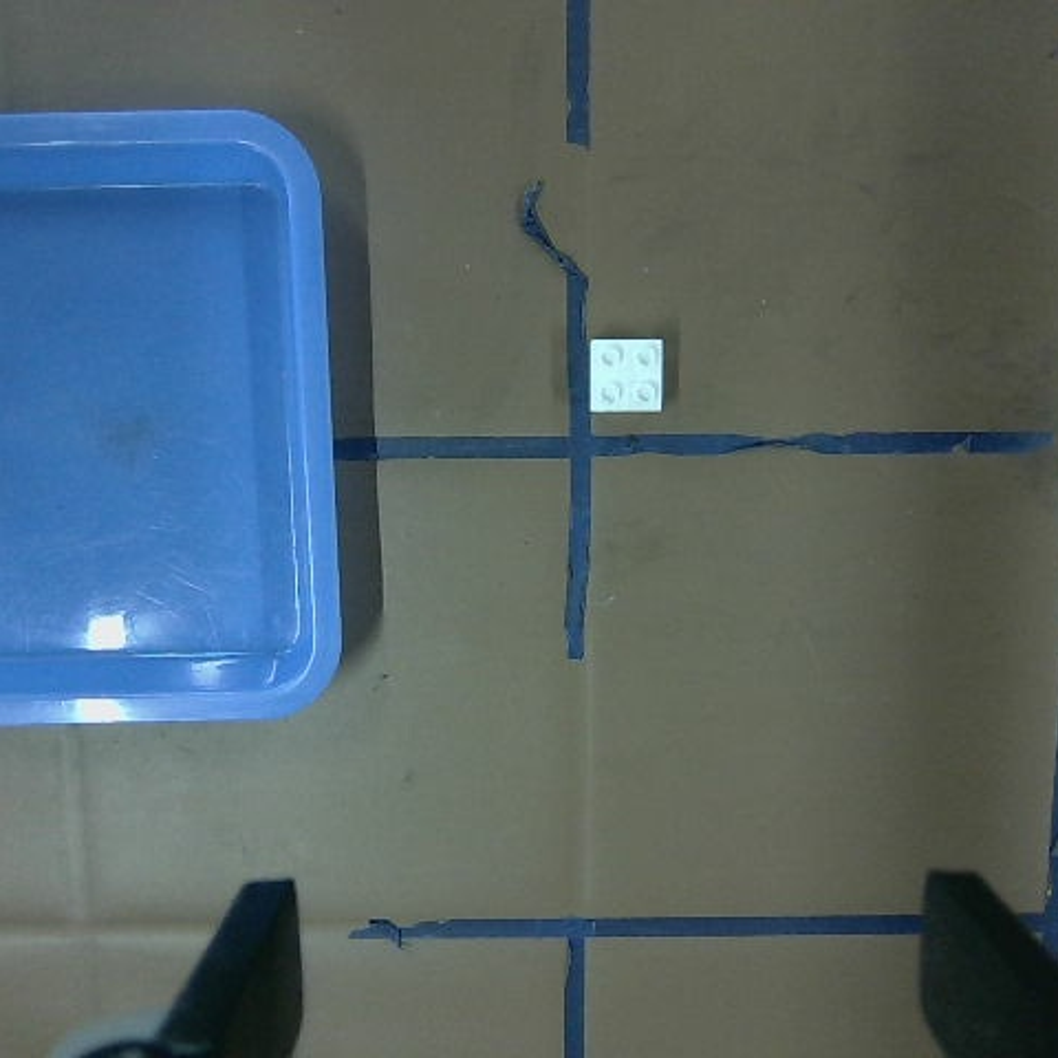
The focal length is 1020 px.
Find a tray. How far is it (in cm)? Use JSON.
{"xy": [65, 422], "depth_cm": 47.3}
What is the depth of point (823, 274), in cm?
46.7
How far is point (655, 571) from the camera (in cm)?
48.5
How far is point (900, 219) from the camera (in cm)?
46.4
